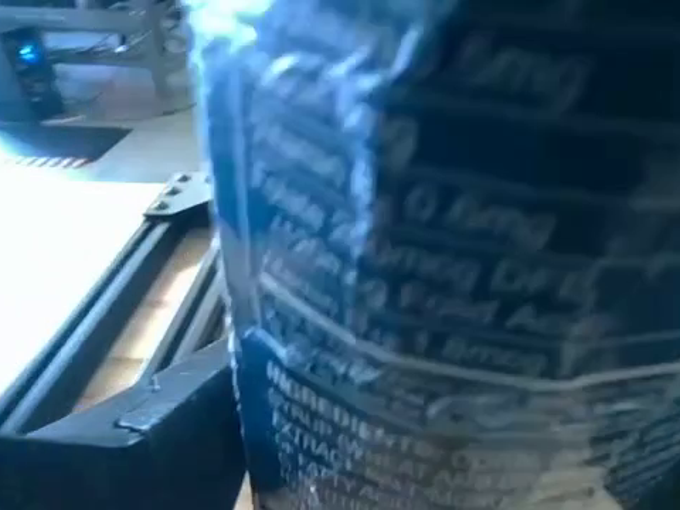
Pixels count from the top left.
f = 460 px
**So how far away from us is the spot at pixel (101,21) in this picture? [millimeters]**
approximately 3187 mm

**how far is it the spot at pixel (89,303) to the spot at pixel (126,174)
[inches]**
approximately 97.1 in

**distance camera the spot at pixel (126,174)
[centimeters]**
approximately 249.8 cm

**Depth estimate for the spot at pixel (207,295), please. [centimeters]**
approximately 27.5 cm

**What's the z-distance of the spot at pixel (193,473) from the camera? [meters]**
approximately 0.070 m

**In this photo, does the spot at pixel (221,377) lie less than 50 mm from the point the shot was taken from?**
no

